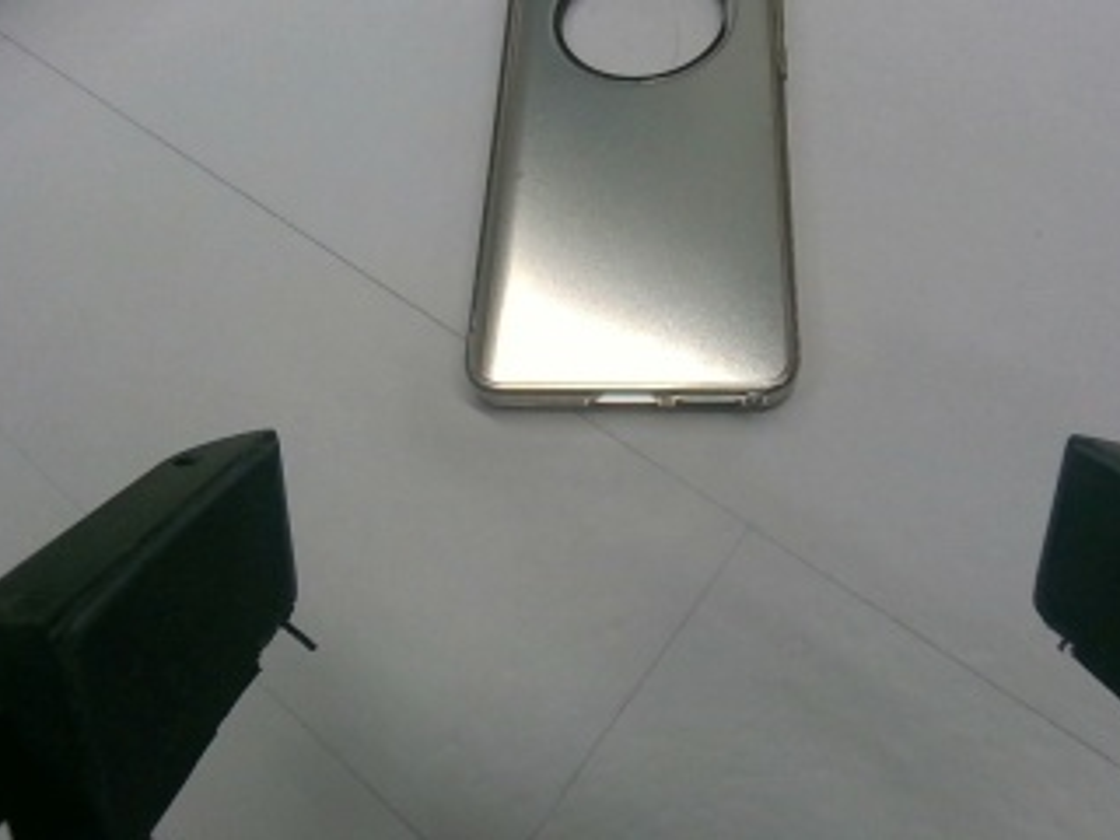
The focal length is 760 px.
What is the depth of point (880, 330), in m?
0.185
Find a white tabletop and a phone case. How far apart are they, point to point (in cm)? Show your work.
White tabletop: pixel (932, 579), depth: about 16.2 cm
Phone case: pixel (638, 201), depth: about 20.8 cm
Offset across the image: about 11.1 cm
Depth offset = 20.8 - 16.2 = 4.6 cm
Total distance = sqrt(offset across the image^2 + depth offset^2) = sqrt(11.1^2 + 4.6^2) = 12.0 cm
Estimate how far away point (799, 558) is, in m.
0.167
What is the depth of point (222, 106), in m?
0.241
